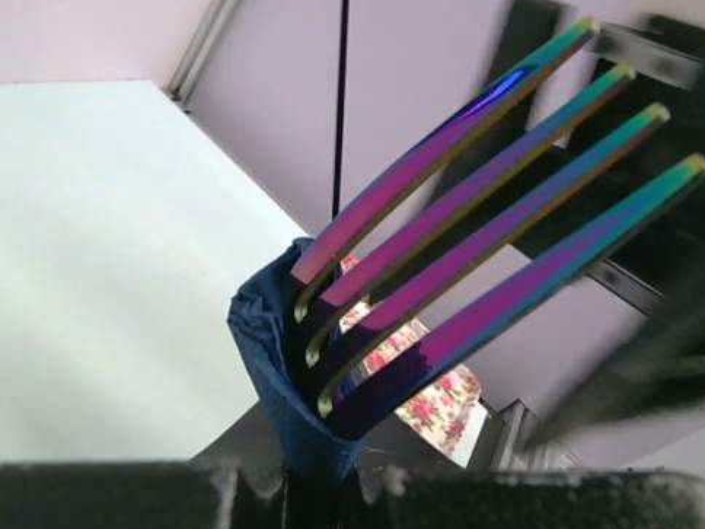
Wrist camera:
The surface at <276, 123> nearer to the lens than the surface at <51, 105>?
[A] No
[B] Yes
A
depth from camera for the surface at <350, 353>
[A] 9.2cm
[B] 15.3cm
[C] 5.6cm
A
What's the camera depth reading for the surface at <80, 378>?
[A] 45.3cm
[B] 20.9cm
[C] 98.0cm
A
I'd like the distance from the camera to the surface at <115, 261>.
[A] 16.6cm
[B] 104.6cm
[C] 30.7cm
[D] 56.6cm
D
Which lies at the greater depth: the surface at <185, 51> or the surface at <172, 497>?
[A] the surface at <172, 497>
[B] the surface at <185, 51>
B
Let me check the distance from the surface at <172, 497> to the surface at <350, 353>.
[A] 6.1cm
[B] 4.1cm
A
